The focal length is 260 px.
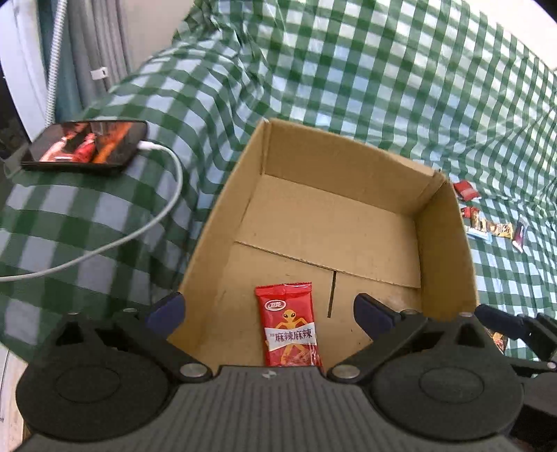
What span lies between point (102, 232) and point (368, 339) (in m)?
0.301

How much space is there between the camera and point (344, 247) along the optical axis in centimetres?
34.0

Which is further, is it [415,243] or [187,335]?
[415,243]

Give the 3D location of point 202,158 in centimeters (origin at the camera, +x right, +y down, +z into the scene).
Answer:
(-10.0, -10.8, 35.9)

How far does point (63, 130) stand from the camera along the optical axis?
0.706 feet

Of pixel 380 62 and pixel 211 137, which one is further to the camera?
pixel 380 62

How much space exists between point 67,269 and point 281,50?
1.830 feet

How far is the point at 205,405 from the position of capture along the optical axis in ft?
0.151

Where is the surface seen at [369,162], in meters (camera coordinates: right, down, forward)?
(0.136, -0.095, 0.329)

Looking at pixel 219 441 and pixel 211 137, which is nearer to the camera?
pixel 219 441

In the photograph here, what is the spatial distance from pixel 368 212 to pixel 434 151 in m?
0.317

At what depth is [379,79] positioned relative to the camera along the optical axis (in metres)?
0.478

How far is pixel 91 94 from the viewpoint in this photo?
20.44 inches

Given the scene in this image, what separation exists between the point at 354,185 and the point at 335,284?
153mm

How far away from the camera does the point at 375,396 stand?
0.048 m

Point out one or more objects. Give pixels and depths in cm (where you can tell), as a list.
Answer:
- white cable [158, 218]
- phone [86, 145]: 20.5 cm
- red packet [289, 329]: 26.1 cm
- box [446, 244]: 28.2 cm

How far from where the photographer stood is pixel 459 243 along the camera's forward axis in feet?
0.836

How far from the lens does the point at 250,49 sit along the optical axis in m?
0.459
